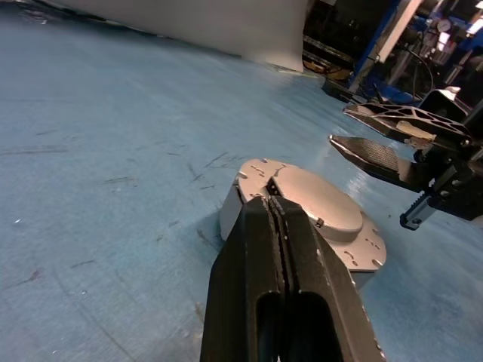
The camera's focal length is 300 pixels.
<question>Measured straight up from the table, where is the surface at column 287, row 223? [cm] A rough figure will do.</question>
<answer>7</answer>
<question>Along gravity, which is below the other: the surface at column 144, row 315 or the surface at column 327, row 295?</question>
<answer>surface at column 144, row 315</answer>
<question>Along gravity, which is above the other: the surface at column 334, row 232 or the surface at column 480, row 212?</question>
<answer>surface at column 480, row 212</answer>
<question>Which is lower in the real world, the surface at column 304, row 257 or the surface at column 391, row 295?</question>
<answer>surface at column 391, row 295</answer>
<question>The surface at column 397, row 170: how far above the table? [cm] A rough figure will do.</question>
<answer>6</answer>
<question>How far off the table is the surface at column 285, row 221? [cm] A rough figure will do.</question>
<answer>7</answer>
